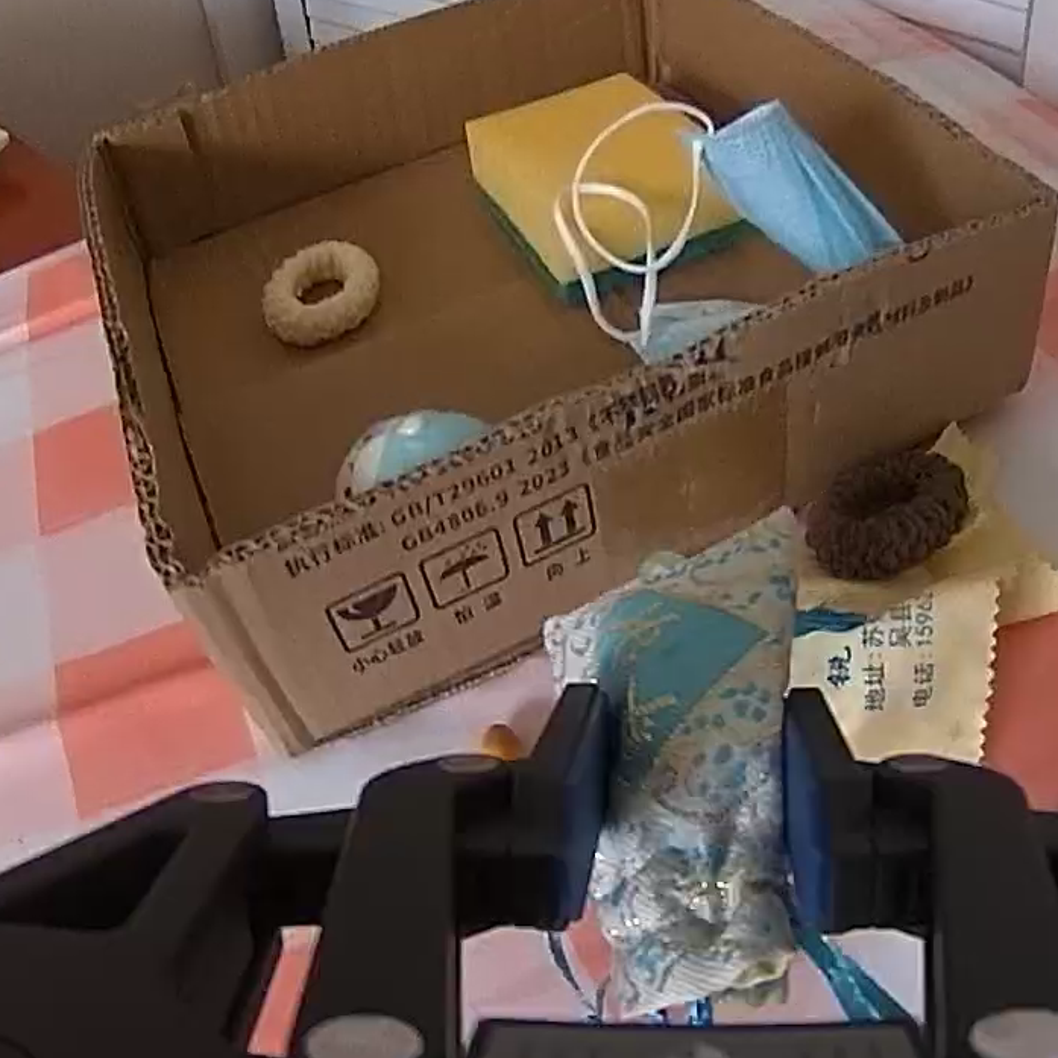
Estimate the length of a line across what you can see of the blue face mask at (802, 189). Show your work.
True size ~ 2.7 cm
Edge pixels: (760, 229), (834, 160)
Size in the image = sqrt((834 - 760)**2 + (229 - 160)**2) = 101 px
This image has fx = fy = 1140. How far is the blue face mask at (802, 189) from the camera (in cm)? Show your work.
Depth = focal length * true size / size in the image = 1140 * 2.7 / 101 = 30.5 cm
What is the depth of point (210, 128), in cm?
39.9
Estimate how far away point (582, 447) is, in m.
0.257
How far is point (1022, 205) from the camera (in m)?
0.296
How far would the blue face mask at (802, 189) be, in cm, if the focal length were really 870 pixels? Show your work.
Depth = focal length * true size / size in the image = 870 * 2.7 / 101 = 23.3 cm
